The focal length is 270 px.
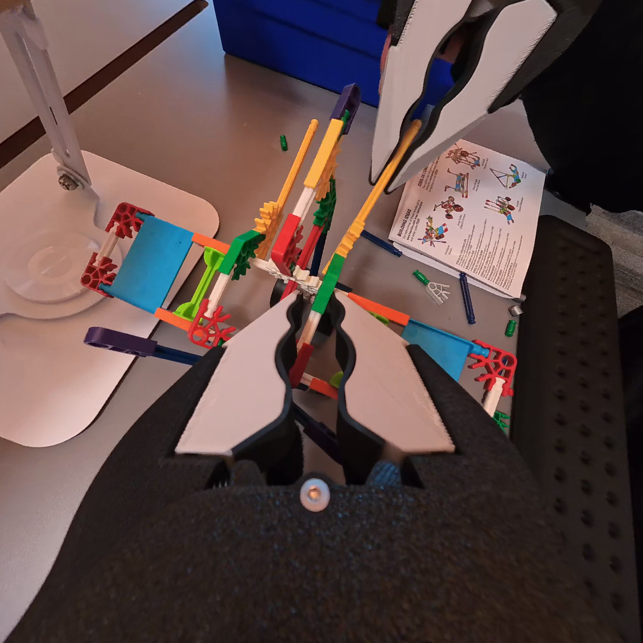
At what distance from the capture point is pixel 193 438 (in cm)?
6.5

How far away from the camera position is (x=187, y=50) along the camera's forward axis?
0.33 metres

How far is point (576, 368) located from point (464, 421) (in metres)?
0.27

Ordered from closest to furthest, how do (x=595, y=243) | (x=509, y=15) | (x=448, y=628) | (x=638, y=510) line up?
1. (x=448, y=628)
2. (x=509, y=15)
3. (x=638, y=510)
4. (x=595, y=243)

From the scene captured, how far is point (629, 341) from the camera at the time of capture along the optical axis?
0.919ft

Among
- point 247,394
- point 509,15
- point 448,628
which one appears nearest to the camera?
point 448,628

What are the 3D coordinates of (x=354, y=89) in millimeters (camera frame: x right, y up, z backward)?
(17, 119, -138)

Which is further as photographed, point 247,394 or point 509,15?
point 509,15

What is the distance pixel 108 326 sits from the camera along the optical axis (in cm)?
20.5

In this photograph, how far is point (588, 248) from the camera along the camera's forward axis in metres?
0.31

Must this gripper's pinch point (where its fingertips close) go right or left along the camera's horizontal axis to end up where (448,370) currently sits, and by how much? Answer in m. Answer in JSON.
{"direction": "right", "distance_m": 0.071}

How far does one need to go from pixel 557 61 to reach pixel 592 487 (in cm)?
34.3

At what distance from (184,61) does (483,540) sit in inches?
19.16

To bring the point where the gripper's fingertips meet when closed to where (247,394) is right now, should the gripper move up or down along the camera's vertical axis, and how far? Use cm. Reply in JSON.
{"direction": "down", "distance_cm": 3.6}

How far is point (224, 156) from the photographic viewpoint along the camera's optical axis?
28.5cm

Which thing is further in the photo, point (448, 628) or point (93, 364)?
point (93, 364)

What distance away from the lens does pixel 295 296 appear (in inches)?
4.86

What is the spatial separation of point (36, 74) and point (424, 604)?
10.60 inches

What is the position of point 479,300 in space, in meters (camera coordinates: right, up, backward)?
(0.163, 0.022, -0.279)

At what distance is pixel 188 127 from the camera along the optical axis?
0.954ft

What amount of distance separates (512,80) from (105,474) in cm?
22.9

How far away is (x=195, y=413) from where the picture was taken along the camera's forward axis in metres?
0.07

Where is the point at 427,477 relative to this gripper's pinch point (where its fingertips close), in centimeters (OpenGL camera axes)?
(2.2, -4.9, 9.4)

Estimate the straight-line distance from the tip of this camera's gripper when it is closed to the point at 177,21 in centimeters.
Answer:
46.0

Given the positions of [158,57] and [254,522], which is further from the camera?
[158,57]

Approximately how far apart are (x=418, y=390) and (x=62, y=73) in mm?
461

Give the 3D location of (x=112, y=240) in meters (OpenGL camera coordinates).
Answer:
(-0.141, 0.054, -0.182)
